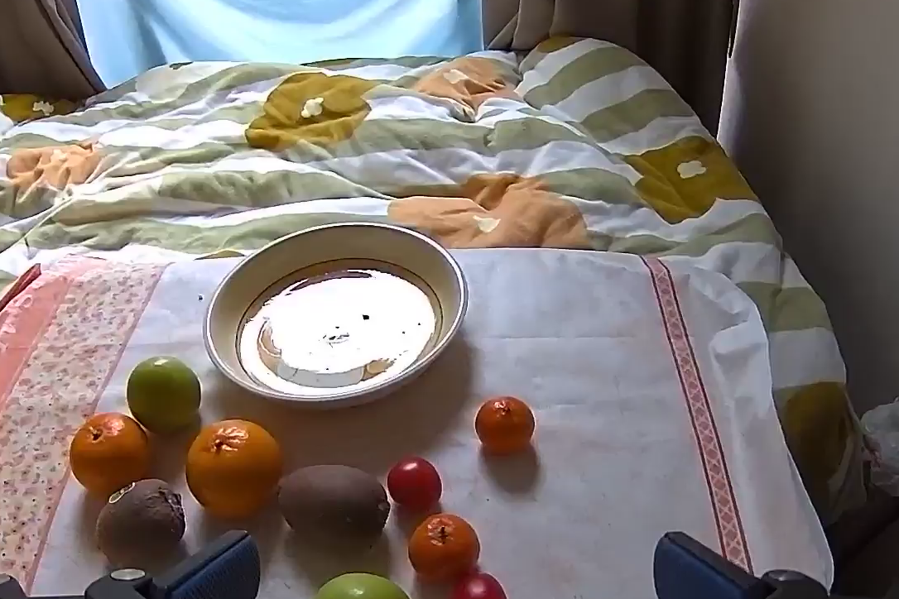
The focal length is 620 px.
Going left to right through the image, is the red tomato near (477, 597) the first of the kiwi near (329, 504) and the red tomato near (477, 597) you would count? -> no
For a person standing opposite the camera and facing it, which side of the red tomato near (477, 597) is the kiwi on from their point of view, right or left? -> right
